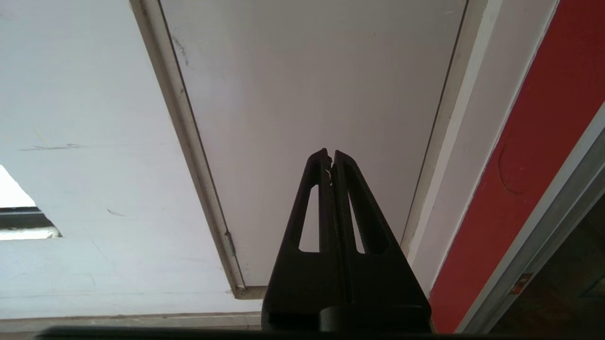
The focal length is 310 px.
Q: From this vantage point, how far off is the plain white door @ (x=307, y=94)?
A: approx. 58.0 centimeters
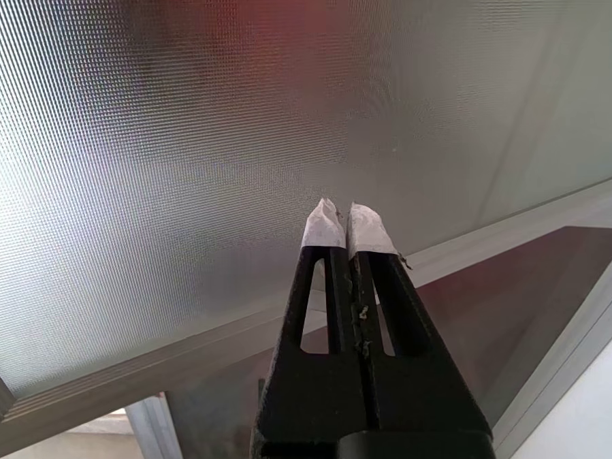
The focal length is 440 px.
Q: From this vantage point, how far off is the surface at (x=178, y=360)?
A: approx. 18.3 centimeters
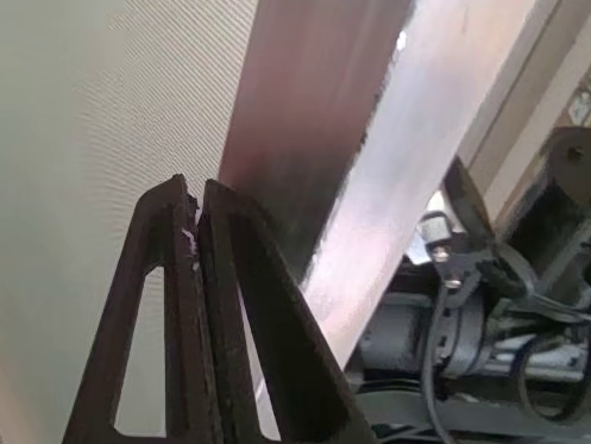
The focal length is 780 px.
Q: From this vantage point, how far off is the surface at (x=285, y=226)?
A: approx. 13.8 centimeters
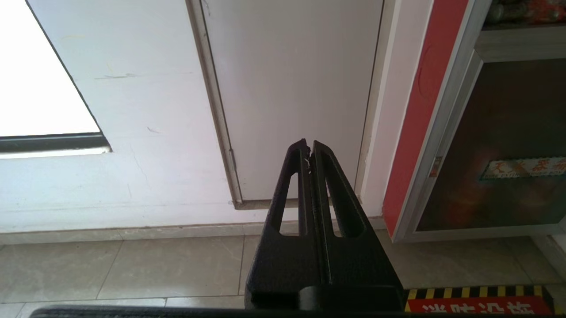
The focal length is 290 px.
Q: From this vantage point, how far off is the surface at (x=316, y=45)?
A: approx. 83.2 centimeters
